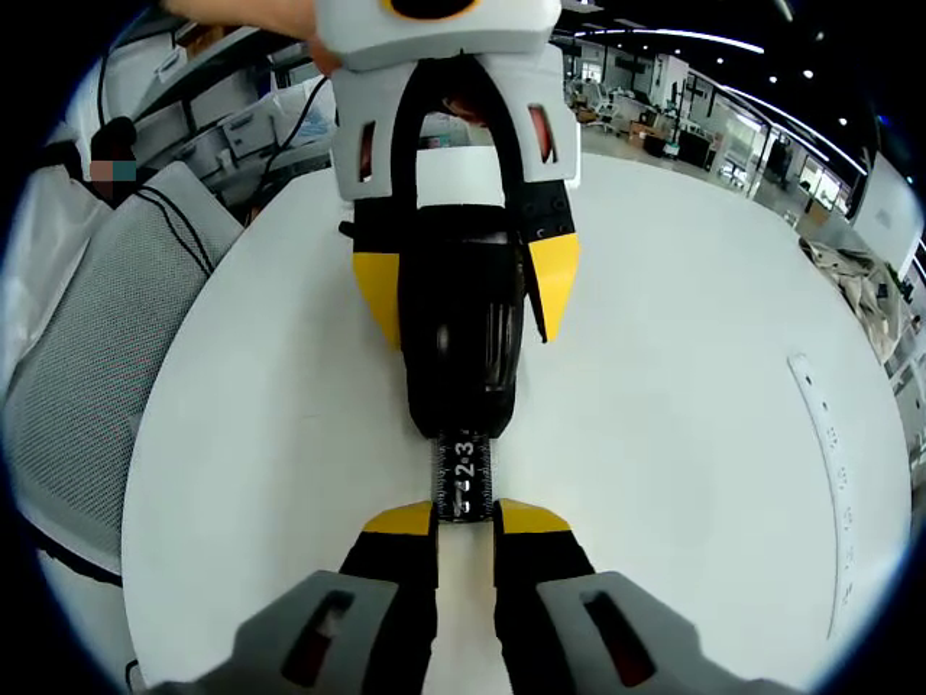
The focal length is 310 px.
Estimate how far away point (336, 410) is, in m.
0.154
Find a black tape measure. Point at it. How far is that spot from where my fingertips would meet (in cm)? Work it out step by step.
Where the fingertips would meet: at (477, 498), depth ≈ 12.5 cm
Black tape measure: at (460, 452), depth ≈ 11.8 cm
Forward = object depth - fingertip depth = 11.8 - 12.5 = -0.7 cm
Right of the fingertips ≈ -0.7 cm
Down from the fingertips ≈ -2.4 cm
Distance = √(forward² + right² + down²) = √((-0.7)² + (-0.7)² + (-2.4)²) = 2.6 cm
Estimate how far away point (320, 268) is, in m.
0.229
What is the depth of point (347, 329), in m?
0.188
